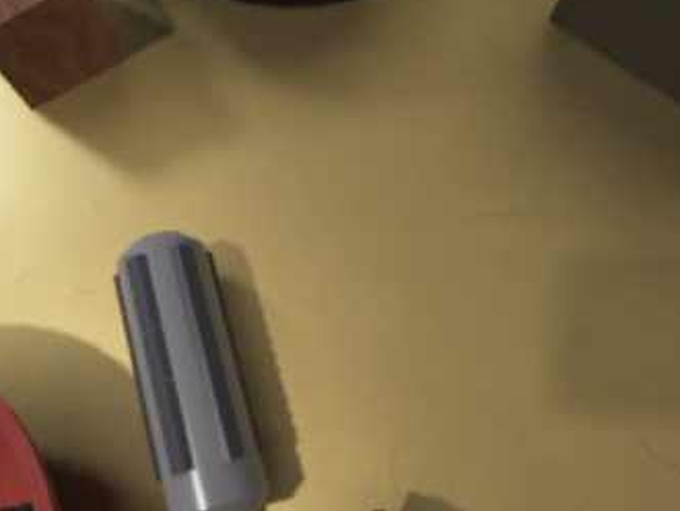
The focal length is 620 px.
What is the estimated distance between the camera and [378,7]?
15.9 cm

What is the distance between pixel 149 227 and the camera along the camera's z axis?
140 millimetres

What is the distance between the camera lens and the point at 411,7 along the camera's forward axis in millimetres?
159

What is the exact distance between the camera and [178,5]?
15.9 centimetres

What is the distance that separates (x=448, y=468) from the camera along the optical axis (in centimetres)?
12.4

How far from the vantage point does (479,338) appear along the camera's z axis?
5.22 inches

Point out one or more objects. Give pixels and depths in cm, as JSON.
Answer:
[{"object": "cube", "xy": [27, 3], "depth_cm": 12.6}, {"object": "screwdriver", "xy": [198, 421], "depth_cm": 10.6}]

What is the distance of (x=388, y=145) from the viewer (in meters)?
0.147

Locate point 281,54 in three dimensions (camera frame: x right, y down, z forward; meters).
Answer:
(-0.015, -0.048, 0.154)

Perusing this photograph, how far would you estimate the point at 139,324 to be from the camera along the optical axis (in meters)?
0.113
